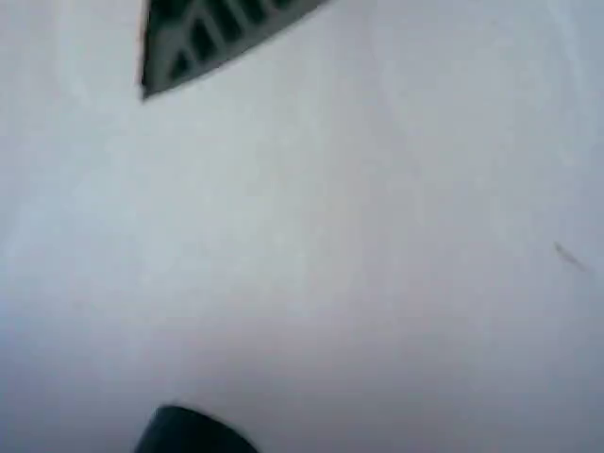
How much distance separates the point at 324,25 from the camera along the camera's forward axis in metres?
0.16

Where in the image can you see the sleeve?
(190, 433)
